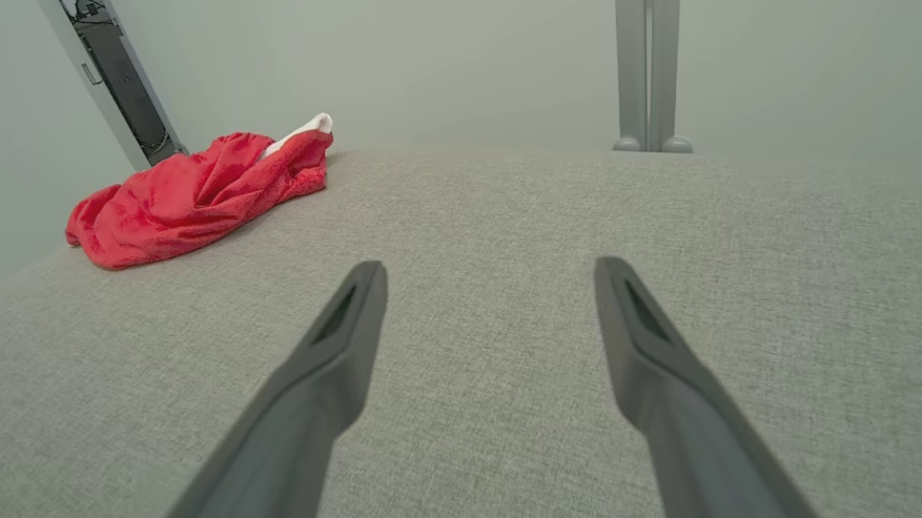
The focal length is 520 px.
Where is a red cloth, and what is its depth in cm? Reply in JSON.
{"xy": [183, 202], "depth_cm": 39.2}
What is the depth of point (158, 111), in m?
1.148
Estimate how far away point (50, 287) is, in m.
0.409
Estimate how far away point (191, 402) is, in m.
0.263
